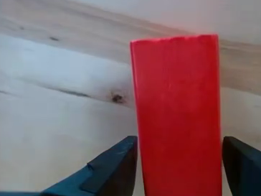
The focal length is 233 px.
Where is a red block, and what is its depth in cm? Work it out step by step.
Position in the image: (177, 116)
Opposite edges: (137, 120), (220, 118)
Size in pixels = √((220 − 137)² + (120 − 118)²) = 83 px
Actual size ≈ 3.0 cm
Depth = focal length × actual size / size in pixels = 233 × 3.0 / 83 = 8.4 cm
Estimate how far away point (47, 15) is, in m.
0.111
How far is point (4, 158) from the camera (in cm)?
13.1
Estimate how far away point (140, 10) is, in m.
0.105
